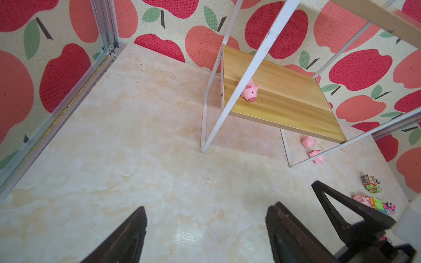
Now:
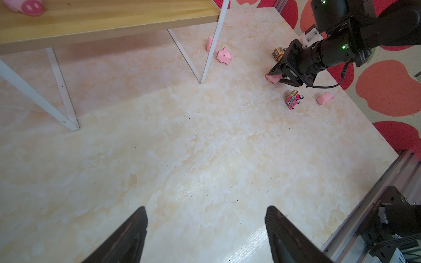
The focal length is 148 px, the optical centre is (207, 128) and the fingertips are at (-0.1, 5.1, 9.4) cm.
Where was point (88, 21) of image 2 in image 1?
[269, 114]
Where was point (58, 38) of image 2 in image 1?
[255, 117]
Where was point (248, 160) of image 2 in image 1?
out of view
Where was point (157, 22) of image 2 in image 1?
[304, 130]
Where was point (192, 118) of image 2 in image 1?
[276, 192]
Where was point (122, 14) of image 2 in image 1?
[286, 116]
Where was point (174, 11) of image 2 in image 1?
[315, 126]
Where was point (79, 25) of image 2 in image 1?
[266, 114]
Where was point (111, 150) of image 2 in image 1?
[215, 181]
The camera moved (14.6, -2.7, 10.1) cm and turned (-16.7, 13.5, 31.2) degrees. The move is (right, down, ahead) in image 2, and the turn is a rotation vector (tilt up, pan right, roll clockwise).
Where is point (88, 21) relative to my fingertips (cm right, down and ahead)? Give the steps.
In image 1: (269, 114)
Lens distortion: small
With the camera's turn undone = (269, 114) rotated by (16.7, -13.5, -31.2) degrees = (208, 49)
Shift in x = 208 - 88 = 120 px
Pixels from centre = 208 - 207 = 1 px
Depth = (focal length * move right - pixels from centre * move ahead) / shift = (148 * 14.6 - 1 * 10.1) / 120 = (2160.8 - 10.1) / 120 = 2150.7 / 120 = 17.9 cm
Right of the camera ~ -14.5 cm
Down from the camera ~ -12.1 cm
Offset = (right, down, depth) - fingertips = (-14.5, -12.1, 17.9) - (-0.1, 5.1, 9.4) = (-14.4, -17.2, 8.5) cm
Between the fingers? no
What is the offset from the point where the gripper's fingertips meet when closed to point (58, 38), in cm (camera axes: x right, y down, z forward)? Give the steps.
In image 1: (255, 117)
Lens distortion: small
With the camera's turn undone = (255, 117) rotated by (16.7, -13.5, -31.2) degrees = (198, 59)
Shift in x = 198 - 58 = 140 px
Pixels from centre = 198 - 207 = -9 px
Depth = (focal length * move right - pixels from centre * move ahead) / shift = (148 * 14.6 - (-9) * 10.1) / 140 = (2160.8 - (-90.9)) / 140 = 2251.7 / 140 = 16.1 cm
Right of the camera ~ -16.2 cm
Down from the camera ~ -9.2 cm
Offset = (right, down, depth) - fingertips = (-16.2, -9.2, 16.1) - (-0.1, 5.1, 9.4) = (-16.1, -14.3, 6.7) cm
Between the fingers? no
